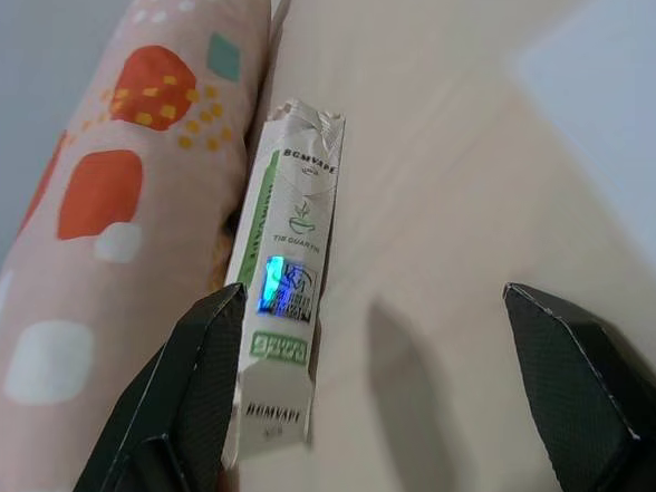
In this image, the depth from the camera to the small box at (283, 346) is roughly 18.2 cm.
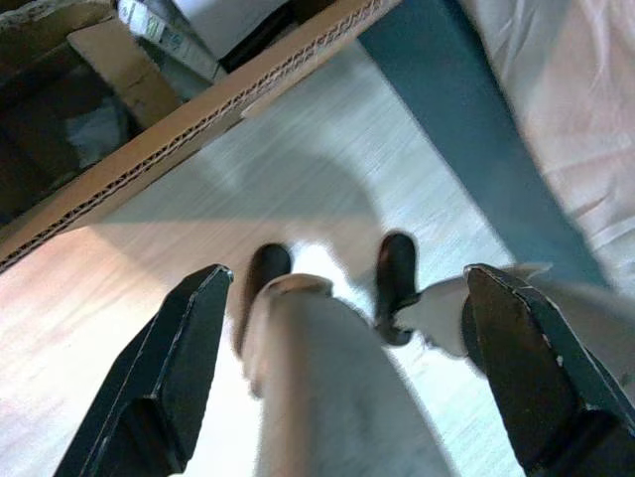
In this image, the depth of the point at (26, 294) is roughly 53.9 cm.
